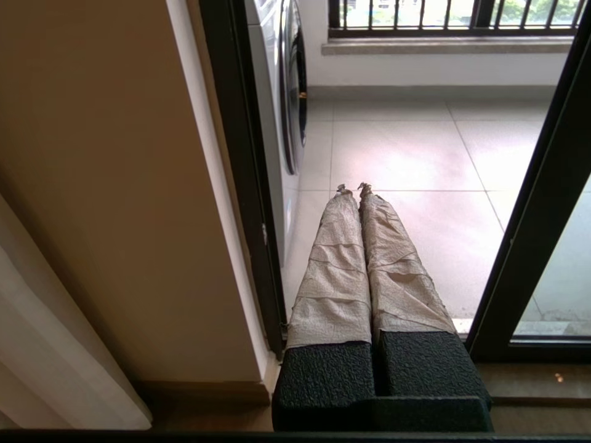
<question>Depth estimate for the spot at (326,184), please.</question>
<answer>Maybe 1470 mm.</answer>
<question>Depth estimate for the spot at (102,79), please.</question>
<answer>Maybe 410 mm.</answer>
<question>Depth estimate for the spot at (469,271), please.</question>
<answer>Maybe 1149 mm.</answer>
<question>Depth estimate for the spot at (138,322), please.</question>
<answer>Maybe 666 mm.</answer>
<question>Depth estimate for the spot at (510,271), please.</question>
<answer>Maybe 714 mm.</answer>
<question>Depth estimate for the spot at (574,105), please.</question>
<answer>Maybe 507 mm.</answer>
